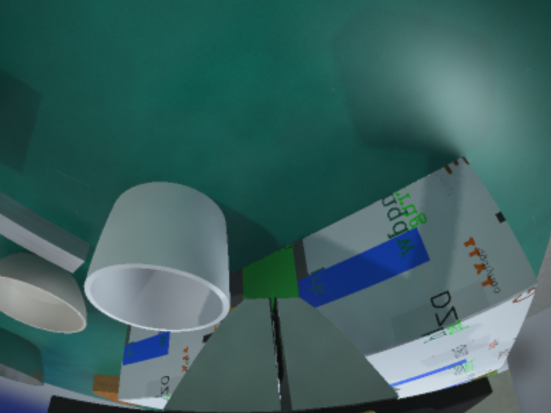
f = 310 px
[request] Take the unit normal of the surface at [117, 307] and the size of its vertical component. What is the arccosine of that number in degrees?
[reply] approx. 88°
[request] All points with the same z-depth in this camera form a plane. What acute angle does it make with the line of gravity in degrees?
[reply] approx. 44°
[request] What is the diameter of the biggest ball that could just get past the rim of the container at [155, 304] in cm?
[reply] approx. 5.4 cm
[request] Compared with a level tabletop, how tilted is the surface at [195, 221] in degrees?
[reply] approx. 87°
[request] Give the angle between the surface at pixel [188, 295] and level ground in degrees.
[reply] approx. 87°
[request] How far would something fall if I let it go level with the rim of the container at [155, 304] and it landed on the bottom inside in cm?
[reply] approx. 4.0 cm
